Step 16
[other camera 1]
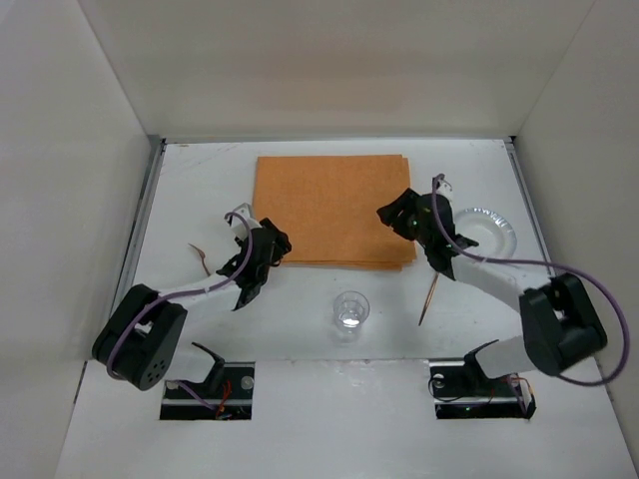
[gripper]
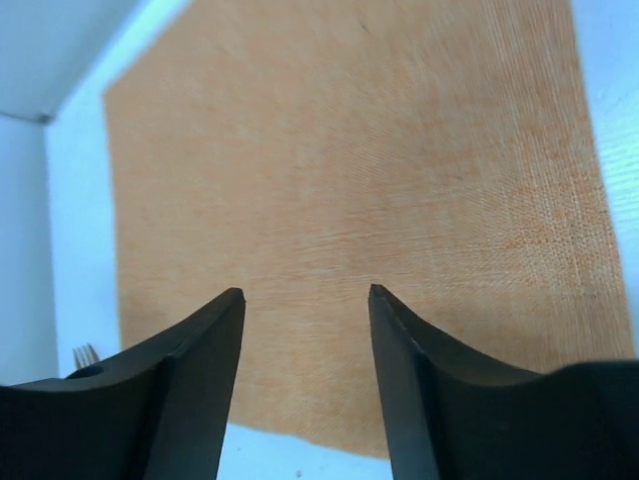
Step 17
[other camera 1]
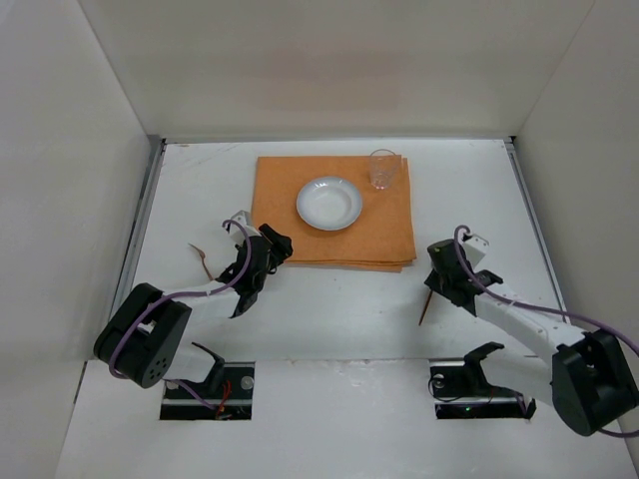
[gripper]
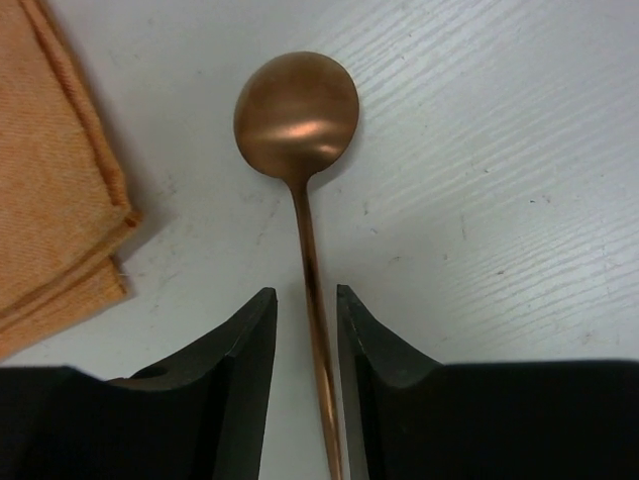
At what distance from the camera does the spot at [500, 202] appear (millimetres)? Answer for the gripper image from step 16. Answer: 194 millimeters
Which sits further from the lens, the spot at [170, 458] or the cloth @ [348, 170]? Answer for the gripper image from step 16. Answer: the cloth @ [348, 170]
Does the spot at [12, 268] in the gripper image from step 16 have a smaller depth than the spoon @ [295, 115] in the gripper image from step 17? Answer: nope
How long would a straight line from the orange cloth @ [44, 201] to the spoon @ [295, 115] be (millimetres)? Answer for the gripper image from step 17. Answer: 114 millimeters
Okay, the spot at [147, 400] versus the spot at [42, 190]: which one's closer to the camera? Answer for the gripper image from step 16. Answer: the spot at [147, 400]
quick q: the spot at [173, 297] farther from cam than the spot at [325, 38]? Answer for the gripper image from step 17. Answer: yep
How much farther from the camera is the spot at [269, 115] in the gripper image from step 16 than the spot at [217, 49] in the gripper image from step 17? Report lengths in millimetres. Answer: 157 millimeters
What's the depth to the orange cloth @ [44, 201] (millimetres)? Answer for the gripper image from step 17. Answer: 167 millimeters
